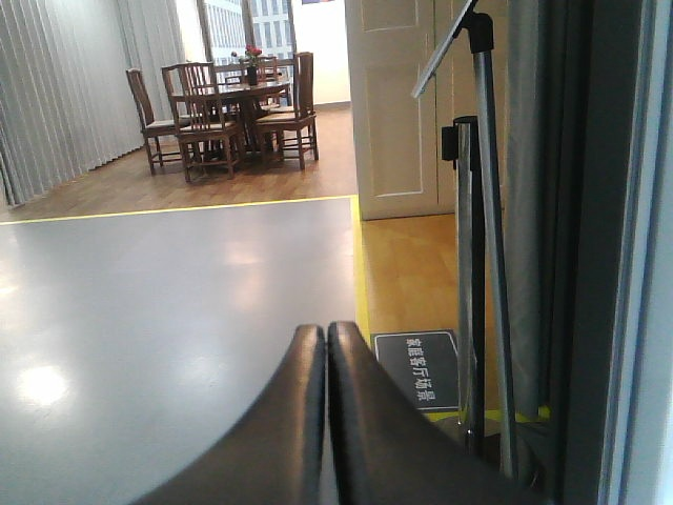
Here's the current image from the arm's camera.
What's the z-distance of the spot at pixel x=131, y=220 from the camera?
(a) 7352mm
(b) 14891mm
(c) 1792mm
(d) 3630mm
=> d
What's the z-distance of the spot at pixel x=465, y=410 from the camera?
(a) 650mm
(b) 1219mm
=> b
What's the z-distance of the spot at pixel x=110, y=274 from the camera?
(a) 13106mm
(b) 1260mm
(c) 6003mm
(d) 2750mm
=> d
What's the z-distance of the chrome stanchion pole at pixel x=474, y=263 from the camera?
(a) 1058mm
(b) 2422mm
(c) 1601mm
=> a
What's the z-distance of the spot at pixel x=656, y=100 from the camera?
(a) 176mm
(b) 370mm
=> b
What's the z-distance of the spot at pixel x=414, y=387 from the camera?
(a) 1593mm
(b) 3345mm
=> a
